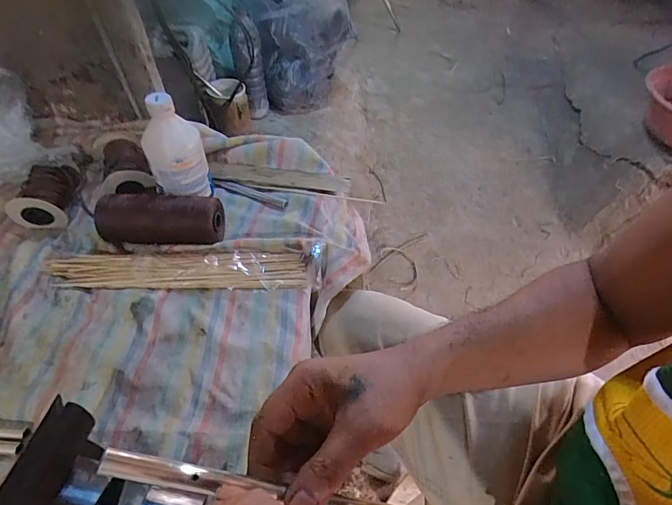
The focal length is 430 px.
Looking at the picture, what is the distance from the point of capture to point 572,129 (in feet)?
4.036

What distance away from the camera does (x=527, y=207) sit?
1.164m

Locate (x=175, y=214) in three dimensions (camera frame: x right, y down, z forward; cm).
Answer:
(-20.7, -4.8, 55.8)

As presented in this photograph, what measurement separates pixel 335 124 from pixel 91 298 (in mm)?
824

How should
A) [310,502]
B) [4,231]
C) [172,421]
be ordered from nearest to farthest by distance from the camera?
[310,502] < [172,421] < [4,231]

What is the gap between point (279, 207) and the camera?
0.624 m

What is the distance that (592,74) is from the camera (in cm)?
130.5

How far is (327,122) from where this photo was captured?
1.167m

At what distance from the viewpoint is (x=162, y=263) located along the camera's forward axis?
21.29 inches

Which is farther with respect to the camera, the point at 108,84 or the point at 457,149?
the point at 457,149

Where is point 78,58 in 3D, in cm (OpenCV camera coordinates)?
(-34.5, -26.0, 58.9)

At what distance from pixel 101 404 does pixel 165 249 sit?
202 mm

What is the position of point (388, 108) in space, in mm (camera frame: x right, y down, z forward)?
(156, -426, 1281)

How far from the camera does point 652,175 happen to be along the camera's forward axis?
3.338 ft

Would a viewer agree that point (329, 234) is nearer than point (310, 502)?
No

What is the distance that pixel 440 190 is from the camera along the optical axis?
3.931 feet

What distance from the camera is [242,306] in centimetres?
52.1

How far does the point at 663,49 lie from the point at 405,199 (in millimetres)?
1034

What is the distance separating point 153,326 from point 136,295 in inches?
1.88

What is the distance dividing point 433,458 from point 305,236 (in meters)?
0.314

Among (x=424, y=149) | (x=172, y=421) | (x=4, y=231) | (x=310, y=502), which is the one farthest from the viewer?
(x=424, y=149)

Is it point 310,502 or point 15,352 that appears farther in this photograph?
point 15,352

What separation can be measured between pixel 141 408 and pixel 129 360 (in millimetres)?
58
